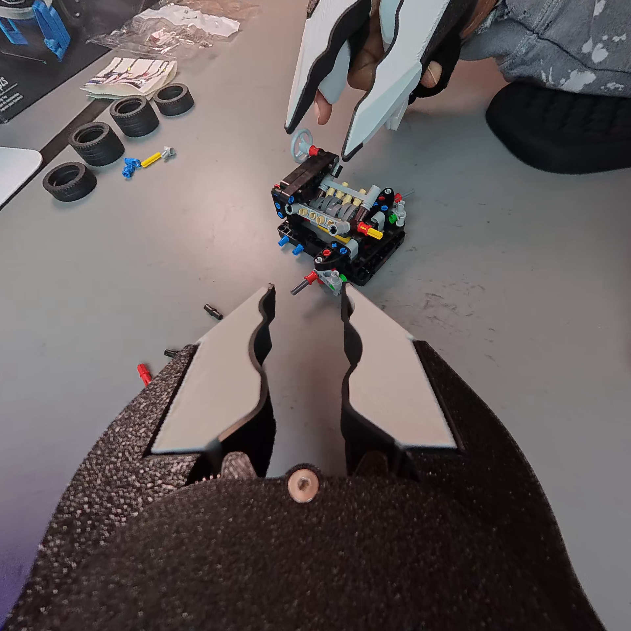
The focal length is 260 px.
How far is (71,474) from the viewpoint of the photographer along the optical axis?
0.157 meters

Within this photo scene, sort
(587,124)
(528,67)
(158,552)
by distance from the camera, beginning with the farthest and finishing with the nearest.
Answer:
(528,67)
(587,124)
(158,552)

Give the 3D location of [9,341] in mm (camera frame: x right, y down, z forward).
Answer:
(-232, 20, 201)

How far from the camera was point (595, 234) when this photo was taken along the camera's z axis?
198mm

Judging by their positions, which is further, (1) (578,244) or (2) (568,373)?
(1) (578,244)

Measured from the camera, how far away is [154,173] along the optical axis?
274mm

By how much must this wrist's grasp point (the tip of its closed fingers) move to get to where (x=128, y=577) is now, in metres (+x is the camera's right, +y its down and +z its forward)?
(-0.029, 0.055, -0.112)

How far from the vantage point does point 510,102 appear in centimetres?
24.5

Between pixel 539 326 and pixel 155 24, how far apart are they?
61.7 cm

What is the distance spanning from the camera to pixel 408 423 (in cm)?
6.8

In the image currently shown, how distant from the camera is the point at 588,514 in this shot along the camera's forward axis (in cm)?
13.0

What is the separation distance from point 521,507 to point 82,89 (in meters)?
0.558

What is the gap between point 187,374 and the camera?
0.266ft

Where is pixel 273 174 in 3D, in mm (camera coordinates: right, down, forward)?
(-41, -138, 259)

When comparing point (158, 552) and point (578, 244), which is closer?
point (158, 552)

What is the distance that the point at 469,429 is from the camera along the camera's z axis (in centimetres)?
6.7

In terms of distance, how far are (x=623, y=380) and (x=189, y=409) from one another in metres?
0.229

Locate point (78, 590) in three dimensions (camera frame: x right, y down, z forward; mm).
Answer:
(-36, 42, 40)

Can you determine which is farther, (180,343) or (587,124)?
(587,124)

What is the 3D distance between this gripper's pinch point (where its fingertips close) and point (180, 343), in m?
0.109

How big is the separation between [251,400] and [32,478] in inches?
7.45

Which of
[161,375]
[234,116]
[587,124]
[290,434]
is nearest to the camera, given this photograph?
[161,375]

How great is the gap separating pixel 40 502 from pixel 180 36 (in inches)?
21.57

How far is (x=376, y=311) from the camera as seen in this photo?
11.1 centimetres

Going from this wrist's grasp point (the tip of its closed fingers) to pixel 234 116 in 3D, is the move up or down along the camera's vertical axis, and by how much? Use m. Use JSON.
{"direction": "up", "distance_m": 0.216}

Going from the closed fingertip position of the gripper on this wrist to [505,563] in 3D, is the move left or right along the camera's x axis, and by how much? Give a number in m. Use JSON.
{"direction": "right", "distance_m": 0.030}

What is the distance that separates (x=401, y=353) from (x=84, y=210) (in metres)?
0.325
